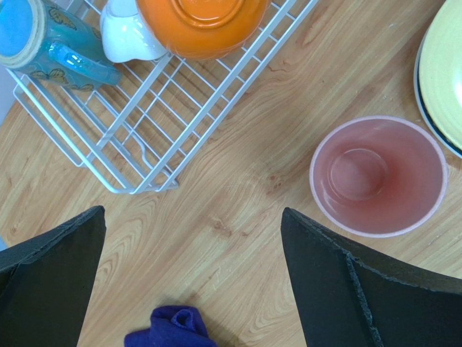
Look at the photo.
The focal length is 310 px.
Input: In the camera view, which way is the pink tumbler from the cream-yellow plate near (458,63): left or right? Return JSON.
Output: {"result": "left"}
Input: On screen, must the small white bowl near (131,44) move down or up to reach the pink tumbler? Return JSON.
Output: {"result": "down"}
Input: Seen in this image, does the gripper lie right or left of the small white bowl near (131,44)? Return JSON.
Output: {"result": "right"}
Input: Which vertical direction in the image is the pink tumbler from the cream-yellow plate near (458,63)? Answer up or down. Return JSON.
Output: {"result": "down"}
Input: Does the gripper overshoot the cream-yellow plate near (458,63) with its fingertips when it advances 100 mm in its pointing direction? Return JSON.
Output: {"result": false}
